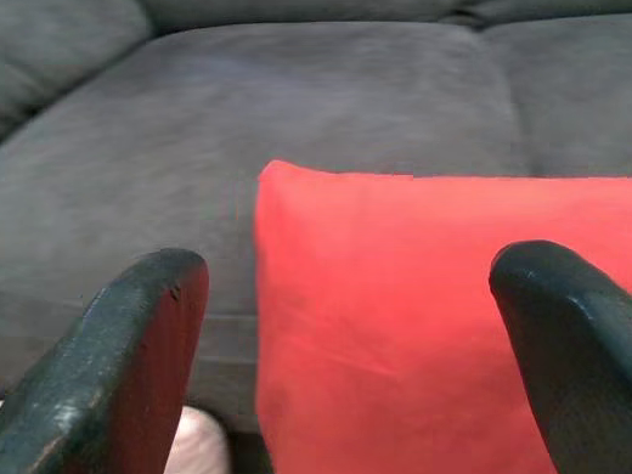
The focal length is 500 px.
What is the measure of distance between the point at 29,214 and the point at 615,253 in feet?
1.280

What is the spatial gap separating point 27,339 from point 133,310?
14.66 inches

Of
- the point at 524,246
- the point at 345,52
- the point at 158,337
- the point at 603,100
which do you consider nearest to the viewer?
the point at 158,337

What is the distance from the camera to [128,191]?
0.378 m

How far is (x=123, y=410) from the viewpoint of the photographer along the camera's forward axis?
6.1 cm

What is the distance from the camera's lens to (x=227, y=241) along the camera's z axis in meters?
0.351

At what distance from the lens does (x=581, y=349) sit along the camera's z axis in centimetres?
7.0

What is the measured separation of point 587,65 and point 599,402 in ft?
1.672

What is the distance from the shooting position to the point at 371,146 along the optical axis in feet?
1.261

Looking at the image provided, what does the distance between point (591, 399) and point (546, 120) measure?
40.1 cm

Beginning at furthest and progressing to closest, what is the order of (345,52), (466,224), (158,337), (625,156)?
(345,52) > (625,156) > (466,224) > (158,337)

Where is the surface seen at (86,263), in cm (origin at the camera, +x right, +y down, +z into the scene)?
(-16.7, 1.9, 36.1)

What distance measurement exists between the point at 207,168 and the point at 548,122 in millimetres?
285

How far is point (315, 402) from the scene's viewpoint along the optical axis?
25.0 centimetres

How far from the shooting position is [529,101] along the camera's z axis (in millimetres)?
442

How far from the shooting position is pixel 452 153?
14.96 inches

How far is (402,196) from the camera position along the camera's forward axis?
0.279m

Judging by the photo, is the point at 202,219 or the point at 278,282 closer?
the point at 278,282

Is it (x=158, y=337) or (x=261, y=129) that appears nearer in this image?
(x=158, y=337)

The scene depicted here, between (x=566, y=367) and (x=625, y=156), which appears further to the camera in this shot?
(x=625, y=156)

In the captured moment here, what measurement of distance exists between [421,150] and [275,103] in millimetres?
138

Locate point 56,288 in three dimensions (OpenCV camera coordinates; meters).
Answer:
(-0.191, 0.038, 0.364)

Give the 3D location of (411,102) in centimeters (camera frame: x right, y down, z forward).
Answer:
(8.3, -11.7, 43.0)
